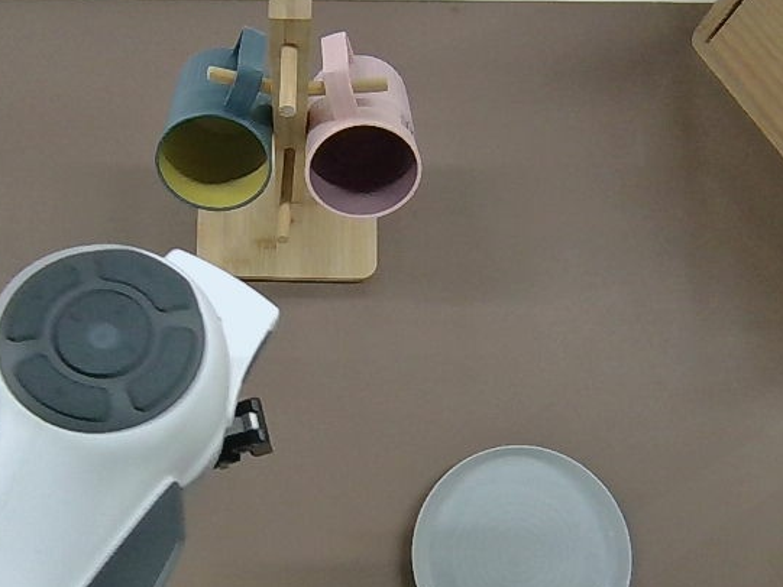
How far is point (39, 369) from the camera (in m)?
0.320
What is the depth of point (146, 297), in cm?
33.7
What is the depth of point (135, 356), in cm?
32.8
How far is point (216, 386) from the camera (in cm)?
35.8
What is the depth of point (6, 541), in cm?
33.1
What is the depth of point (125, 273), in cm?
33.9
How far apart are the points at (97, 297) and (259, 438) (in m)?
0.251
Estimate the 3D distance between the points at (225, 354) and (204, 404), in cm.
2.7
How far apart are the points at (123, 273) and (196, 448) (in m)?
0.078
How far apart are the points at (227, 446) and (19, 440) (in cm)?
30.5
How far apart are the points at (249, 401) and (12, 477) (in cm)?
25.8
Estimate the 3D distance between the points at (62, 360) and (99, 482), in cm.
4.2
